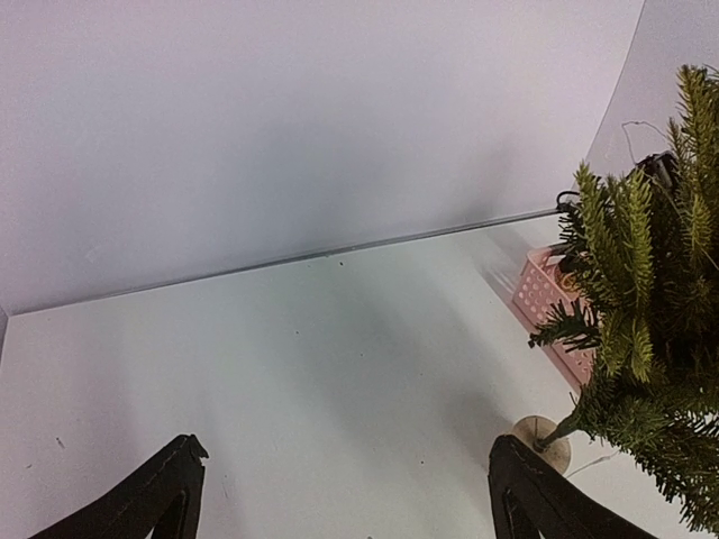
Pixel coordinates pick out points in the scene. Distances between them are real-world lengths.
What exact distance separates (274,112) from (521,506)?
1.392 ft

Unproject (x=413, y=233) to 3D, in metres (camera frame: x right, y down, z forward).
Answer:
(0.112, -0.053, 0.658)

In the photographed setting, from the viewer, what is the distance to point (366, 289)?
1.710 feet

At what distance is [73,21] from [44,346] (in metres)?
0.361

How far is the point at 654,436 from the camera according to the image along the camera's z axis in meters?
0.147

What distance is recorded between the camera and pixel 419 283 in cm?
54.5

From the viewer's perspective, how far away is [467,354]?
0.458 meters

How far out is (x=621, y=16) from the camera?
1.665ft

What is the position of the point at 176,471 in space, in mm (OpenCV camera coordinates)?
(-42, 50, 77)

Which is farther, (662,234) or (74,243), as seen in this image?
(74,243)

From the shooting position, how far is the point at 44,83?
0.854 feet

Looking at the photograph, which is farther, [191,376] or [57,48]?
[191,376]

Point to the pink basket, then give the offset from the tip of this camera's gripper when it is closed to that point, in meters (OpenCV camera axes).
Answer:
[539,293], offset (0.263, -0.011, 0.391)

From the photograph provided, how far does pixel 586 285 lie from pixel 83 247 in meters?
0.502

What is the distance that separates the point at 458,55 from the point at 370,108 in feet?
0.488

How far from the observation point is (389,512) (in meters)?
0.300

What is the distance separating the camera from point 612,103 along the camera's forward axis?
0.664 meters

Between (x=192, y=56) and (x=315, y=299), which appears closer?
(x=192, y=56)
